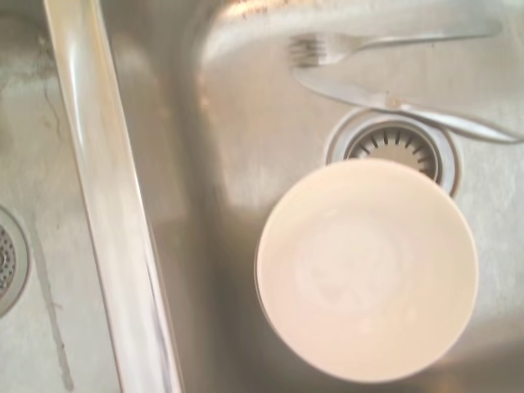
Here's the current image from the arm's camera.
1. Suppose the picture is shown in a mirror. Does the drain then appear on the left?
yes
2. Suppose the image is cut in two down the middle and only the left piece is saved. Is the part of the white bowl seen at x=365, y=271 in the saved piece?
no
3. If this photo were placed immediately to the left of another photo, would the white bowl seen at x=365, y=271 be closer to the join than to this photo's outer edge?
yes
